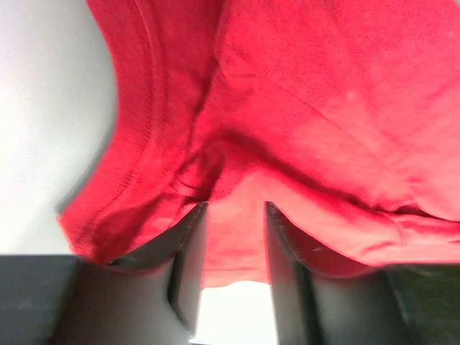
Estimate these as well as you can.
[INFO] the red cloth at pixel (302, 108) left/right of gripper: Right
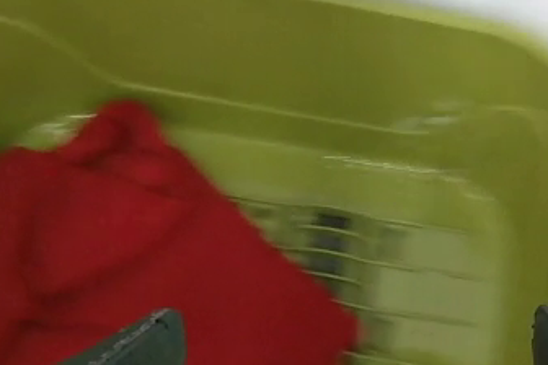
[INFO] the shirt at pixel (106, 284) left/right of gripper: Left
